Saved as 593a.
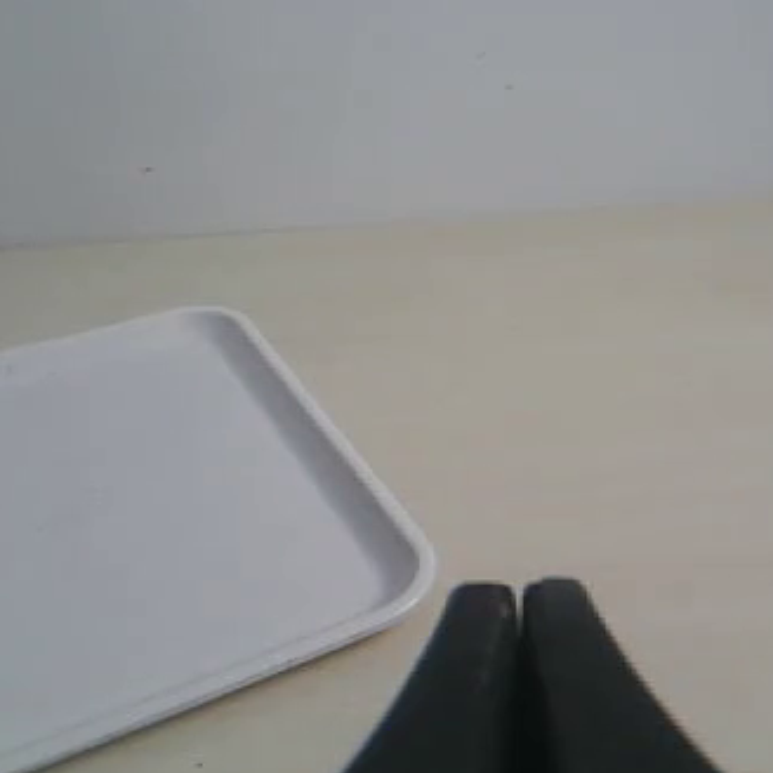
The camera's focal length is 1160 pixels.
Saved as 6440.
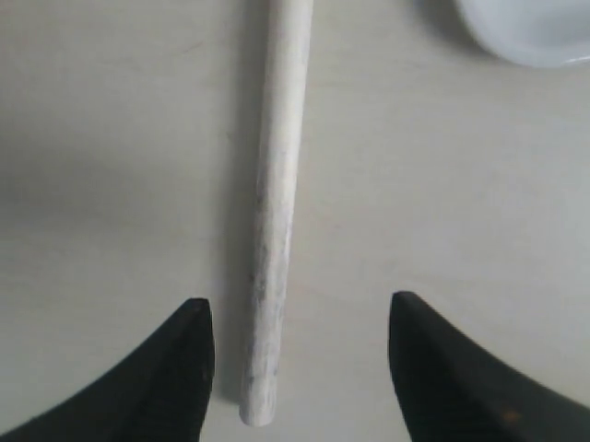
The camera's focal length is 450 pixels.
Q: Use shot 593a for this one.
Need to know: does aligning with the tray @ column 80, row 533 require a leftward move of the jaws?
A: yes
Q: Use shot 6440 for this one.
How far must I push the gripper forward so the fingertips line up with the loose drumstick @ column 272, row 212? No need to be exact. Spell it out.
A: fifty-nine millimetres
